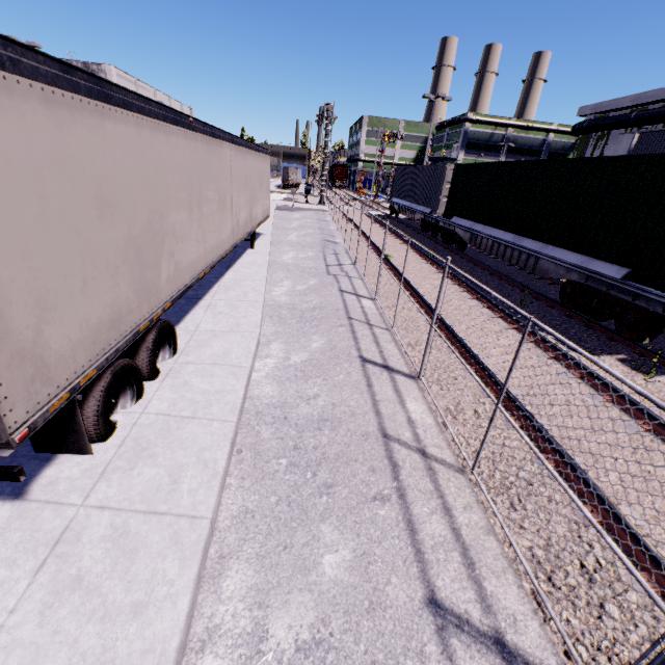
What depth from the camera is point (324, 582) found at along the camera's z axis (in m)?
2.92

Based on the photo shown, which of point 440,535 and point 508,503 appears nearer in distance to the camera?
point 440,535

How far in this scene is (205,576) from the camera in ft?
10.3

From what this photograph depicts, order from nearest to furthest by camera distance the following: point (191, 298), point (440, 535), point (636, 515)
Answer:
1. point (440, 535)
2. point (636, 515)
3. point (191, 298)

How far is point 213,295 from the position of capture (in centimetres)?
845

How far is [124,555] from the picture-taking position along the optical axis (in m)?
2.81

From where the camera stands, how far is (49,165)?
2.80 metres

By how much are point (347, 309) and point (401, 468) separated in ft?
17.4

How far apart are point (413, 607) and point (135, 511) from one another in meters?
2.65

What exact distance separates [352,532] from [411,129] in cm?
8519

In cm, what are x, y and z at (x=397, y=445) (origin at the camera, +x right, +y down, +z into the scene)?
(88, 152, 449)

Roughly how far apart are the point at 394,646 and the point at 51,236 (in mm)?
4361

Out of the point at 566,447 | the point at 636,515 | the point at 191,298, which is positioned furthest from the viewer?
the point at 191,298

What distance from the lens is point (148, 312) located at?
15.4 feet

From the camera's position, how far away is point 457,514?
3621mm

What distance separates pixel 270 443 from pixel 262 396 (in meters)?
1.11

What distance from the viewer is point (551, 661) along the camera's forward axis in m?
2.55

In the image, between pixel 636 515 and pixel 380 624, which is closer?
pixel 380 624

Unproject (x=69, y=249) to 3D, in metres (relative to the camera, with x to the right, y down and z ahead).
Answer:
(-2.45, -0.77, 3.09)

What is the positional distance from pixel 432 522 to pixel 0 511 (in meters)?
4.14

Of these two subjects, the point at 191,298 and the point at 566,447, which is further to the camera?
the point at 191,298

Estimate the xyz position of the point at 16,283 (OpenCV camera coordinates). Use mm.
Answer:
(-2437, -380, 2561)

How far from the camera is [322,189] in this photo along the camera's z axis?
1331 inches
